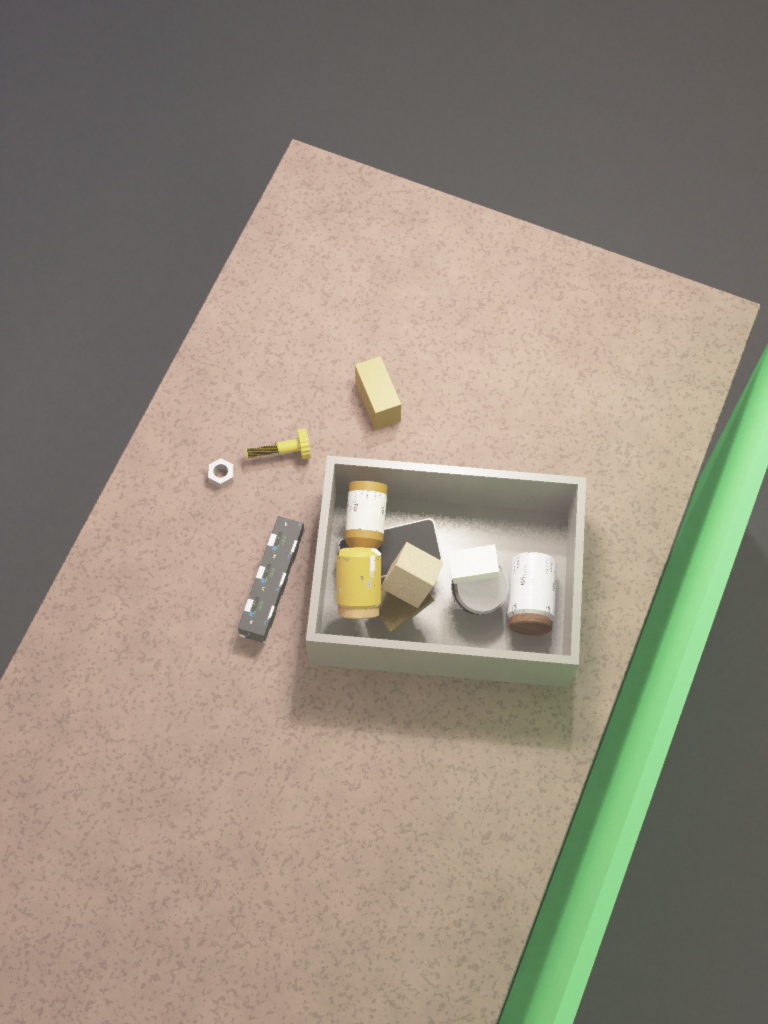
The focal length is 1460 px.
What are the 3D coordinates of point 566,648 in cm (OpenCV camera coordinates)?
(27.5, 20.6, 220.1)

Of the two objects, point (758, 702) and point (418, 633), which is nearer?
point (418, 633)

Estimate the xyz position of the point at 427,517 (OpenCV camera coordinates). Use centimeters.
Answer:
(7.0, 0.9, 234.3)

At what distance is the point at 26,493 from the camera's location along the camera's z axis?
3136mm

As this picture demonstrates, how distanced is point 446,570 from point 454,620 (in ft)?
0.275

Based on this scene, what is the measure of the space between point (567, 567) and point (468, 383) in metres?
0.368

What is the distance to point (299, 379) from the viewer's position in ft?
8.008

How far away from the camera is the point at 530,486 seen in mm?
2263

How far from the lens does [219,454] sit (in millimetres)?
2386

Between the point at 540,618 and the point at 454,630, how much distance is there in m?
0.143

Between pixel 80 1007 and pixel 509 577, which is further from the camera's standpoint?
pixel 509 577

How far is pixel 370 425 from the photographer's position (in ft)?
7.903

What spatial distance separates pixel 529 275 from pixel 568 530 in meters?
0.483

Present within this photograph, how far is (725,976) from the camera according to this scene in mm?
2762

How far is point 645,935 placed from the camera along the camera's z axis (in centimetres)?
279.0

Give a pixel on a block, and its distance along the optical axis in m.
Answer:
(474, 564), 2.197 m

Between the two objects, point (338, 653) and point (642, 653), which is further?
point (642, 653)

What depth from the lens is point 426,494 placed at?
2328mm
